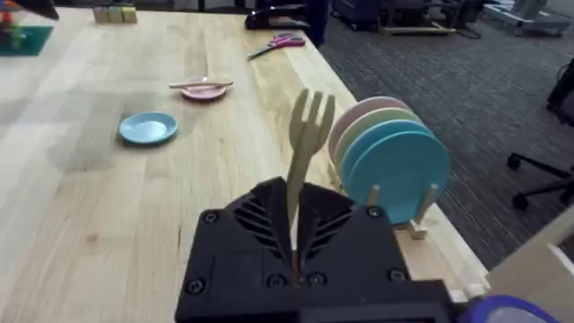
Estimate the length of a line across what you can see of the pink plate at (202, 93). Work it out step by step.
True size ≈ 6.9 cm
Opposite edges: (182, 93), (223, 93)
Size in the image = 223 − 182 = 41 px
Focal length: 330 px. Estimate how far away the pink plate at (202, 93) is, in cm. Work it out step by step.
Distance = focal length × true size / size in the image = 330 × 6.9 / 41 = 55.5 cm
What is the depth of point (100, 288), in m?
0.291
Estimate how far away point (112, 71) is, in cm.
61.3
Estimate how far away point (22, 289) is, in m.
0.284
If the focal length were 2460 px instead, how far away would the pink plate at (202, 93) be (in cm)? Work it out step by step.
Distance = focal length × true size / size in the image = 2460 × 6.9 / 41 = 414.0 cm
